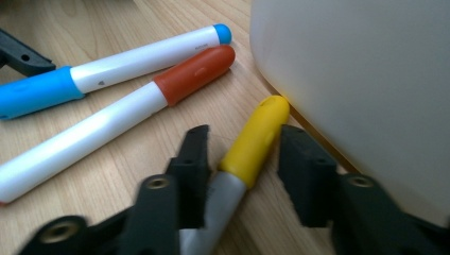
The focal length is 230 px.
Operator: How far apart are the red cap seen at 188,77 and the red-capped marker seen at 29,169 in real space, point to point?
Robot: 8.1 centimetres
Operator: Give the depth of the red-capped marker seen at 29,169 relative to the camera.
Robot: 9.7 centimetres
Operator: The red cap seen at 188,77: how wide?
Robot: 1.6 centimetres
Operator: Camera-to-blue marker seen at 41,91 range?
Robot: 11.3 centimetres
